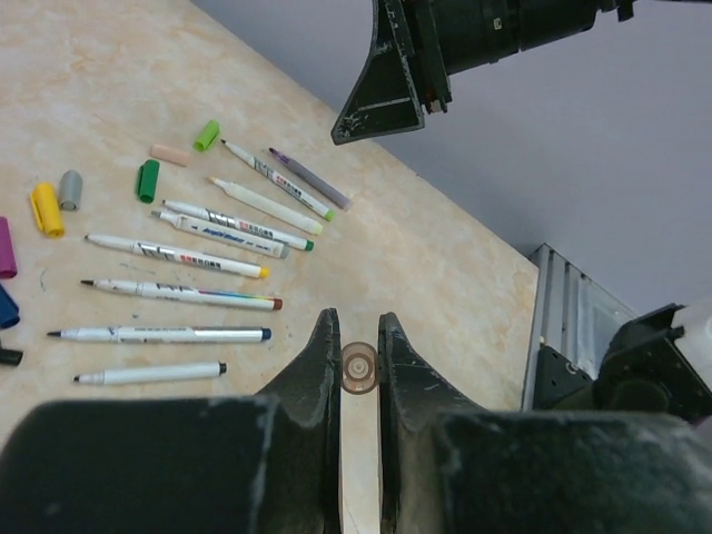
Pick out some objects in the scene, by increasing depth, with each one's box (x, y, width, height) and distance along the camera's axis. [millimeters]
black marker cap: [0, 348, 23, 19]; 231 mm
blue marker cap: [0, 285, 20, 44]; 244 mm
magenta marker cap: [0, 217, 18, 62]; 258 mm
white marker pen: [47, 326, 224, 18]; 264 mm
white marker pen: [73, 362, 154, 23]; 277 mm
yellow marker cap: [30, 182, 35, 56]; 294 mm
gray marker cap: [59, 170, 23, 41]; 313 mm
white marker pen: [85, 234, 184, 44]; 318 mm
green marker cap: [136, 159, 24, 45]; 349 mm
white marker pen: [151, 211, 138, 48]; 350 mm
white marker pen: [162, 200, 152, 51]; 352 mm
white marker pen: [208, 177, 115, 58]; 399 mm
green marker cap: [194, 120, 26, 32]; 420 mm
white marker pen: [221, 139, 113, 82]; 431 mm
purple marker pen: [269, 148, 83, 62]; 458 mm

